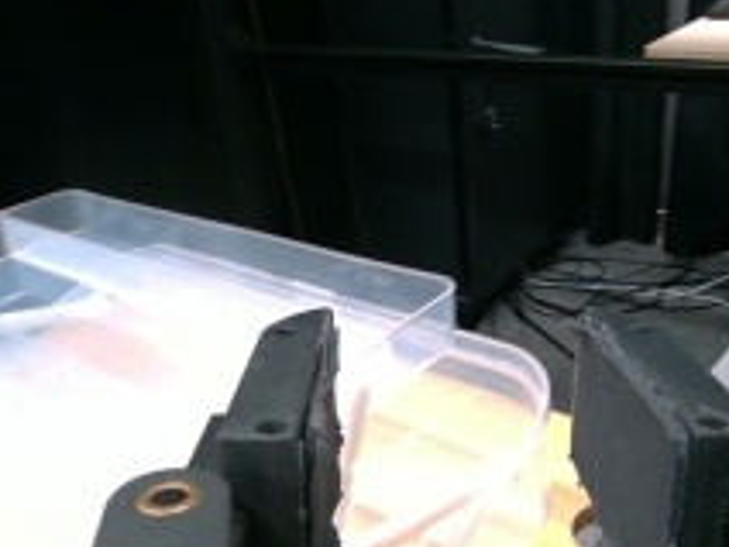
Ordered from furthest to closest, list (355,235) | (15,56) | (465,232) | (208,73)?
(355,235) → (465,232) → (208,73) → (15,56)

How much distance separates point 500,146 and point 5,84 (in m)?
1.025

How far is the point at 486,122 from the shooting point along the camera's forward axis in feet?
5.477

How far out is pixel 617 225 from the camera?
218.0 centimetres

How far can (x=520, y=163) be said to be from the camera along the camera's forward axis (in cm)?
184.6

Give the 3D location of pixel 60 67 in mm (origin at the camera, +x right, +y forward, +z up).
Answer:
(-513, 1305, 348)

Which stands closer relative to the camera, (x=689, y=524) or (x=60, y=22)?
(x=689, y=524)

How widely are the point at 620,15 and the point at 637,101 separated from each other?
0.748 feet

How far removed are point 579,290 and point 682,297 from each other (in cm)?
25.9

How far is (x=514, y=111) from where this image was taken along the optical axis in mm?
1757

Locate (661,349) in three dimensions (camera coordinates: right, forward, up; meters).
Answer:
(0.036, 0.089, -0.009)

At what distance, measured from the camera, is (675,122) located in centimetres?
193.0

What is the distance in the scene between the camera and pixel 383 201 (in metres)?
1.770

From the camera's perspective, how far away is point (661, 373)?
0.271 feet

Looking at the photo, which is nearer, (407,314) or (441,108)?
(407,314)

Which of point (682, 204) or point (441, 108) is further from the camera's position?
point (682, 204)

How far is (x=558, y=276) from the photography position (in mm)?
2071

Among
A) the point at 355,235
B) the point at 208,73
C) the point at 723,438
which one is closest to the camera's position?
the point at 723,438

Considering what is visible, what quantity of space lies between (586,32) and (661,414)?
2.141 m

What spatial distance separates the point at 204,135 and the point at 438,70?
0.571m

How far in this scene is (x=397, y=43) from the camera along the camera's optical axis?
60.58 inches

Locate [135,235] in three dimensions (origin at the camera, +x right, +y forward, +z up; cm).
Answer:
(-11.4, 38.2, 1.9)

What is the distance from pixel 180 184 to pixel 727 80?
1038mm
